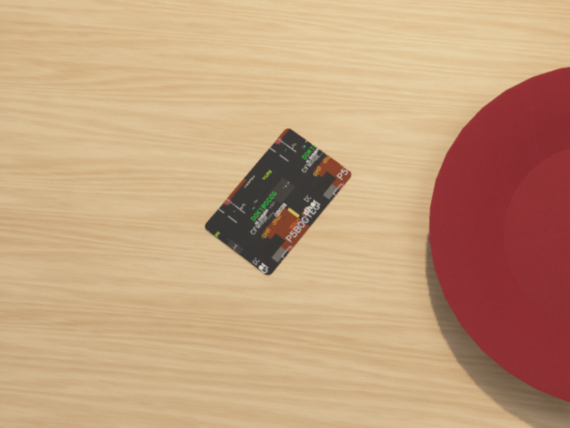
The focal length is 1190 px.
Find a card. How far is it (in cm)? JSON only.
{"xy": [278, 201], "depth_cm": 75.6}
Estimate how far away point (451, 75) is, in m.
0.78
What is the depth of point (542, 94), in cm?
74.7
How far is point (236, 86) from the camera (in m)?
0.79
